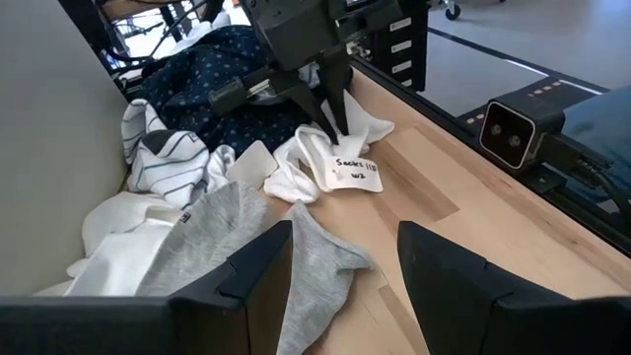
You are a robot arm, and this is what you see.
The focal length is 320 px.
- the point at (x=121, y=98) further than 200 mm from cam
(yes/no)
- Yes.
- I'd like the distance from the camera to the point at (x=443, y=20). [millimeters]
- Around 2625 mm.
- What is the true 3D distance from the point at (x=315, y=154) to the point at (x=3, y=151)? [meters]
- I get 0.225 m.
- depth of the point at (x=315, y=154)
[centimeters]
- The point at (x=315, y=154) sits about 28.6 cm away.
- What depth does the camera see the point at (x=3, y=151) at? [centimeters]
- Roughly 21.9 cm from the viewpoint.
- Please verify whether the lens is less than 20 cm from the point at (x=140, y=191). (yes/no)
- No.
